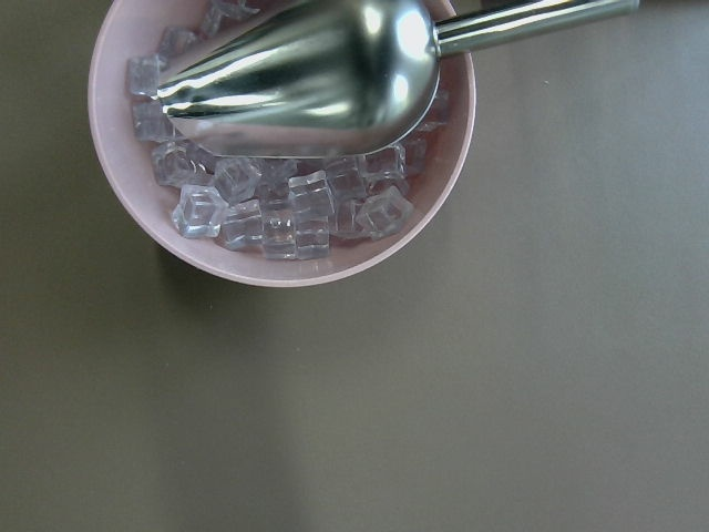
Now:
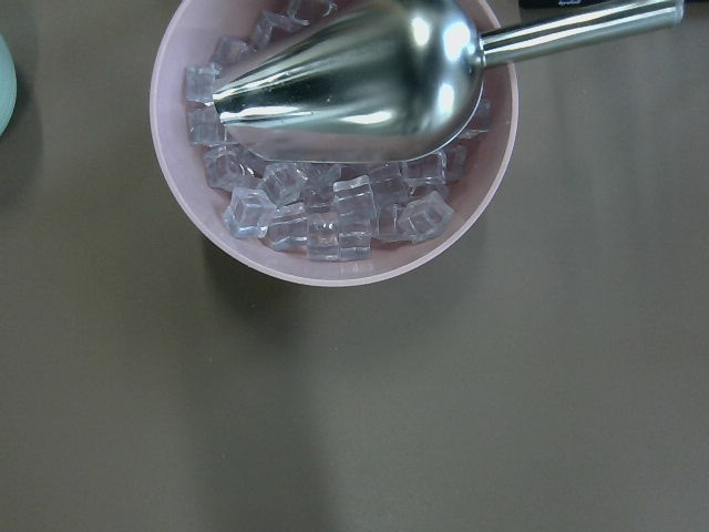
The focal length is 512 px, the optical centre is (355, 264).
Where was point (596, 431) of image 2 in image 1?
[562, 425]
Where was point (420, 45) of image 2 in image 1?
[372, 35]
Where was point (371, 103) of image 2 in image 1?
[324, 95]
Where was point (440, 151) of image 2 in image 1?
[397, 144]
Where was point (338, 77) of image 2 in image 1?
[287, 68]
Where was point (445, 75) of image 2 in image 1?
[399, 66]
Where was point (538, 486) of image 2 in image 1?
[506, 482]
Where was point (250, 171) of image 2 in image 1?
[202, 167]
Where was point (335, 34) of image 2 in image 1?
[284, 23]
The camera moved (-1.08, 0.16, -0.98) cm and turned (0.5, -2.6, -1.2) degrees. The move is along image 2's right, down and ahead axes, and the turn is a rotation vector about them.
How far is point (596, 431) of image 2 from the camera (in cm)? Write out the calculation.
Match in image 1: (562, 425)
Lens distortion: small
With the camera's turn undone = (562, 425) rotated by (-0.5, 2.6, 1.2) degrees = (587, 438)
Parallax in x = 587 - 596 = -9 px, too small to triangulate
Estimated depth ≈ 36.4 cm
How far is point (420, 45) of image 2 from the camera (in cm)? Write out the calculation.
Match in image 1: (372, 35)
Lens distortion: small
With the camera's turn undone = (372, 35) rotated by (-0.5, 2.6, 1.2) degrees = (400, 40)
Parallax in x = 400 - 420 = -20 px
Pixels from centre = 400 - 355 = 45 px
Depth = (focal length × move right - pixels from centre × move ahead) / parallax = (512 × (-1.08) - 45 × (-0.98)) / (-20) = (-552.96 - (-44.1)) / (-20) = -508.86 / (-20) = 25.4 cm
